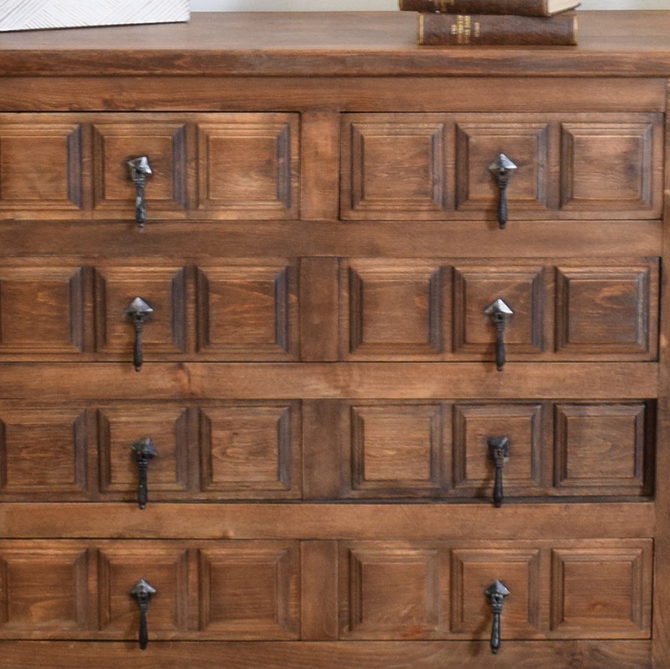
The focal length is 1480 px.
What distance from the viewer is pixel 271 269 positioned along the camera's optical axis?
2.01m

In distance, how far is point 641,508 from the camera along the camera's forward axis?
210cm

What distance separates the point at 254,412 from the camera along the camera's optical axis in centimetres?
207

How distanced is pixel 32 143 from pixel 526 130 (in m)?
0.66

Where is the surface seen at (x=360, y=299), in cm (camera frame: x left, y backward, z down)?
(-4, -203, -5)

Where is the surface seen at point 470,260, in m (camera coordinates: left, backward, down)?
(-0.18, -2.02, -0.10)

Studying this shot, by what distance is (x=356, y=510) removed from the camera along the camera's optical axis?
2.10 metres

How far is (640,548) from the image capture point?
83.2 inches

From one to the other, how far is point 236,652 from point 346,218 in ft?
2.16

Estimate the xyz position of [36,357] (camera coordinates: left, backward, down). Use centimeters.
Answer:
(41, -204, 3)

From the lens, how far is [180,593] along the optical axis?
213 cm

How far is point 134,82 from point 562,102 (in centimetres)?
57

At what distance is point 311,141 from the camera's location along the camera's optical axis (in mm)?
1970

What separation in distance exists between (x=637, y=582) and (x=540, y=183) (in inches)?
23.5

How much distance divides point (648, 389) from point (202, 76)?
2.44 ft

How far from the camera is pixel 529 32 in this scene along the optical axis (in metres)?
1.96

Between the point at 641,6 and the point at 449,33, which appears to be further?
the point at 641,6

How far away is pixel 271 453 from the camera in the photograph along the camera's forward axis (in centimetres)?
209

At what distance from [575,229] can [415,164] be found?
0.23 metres
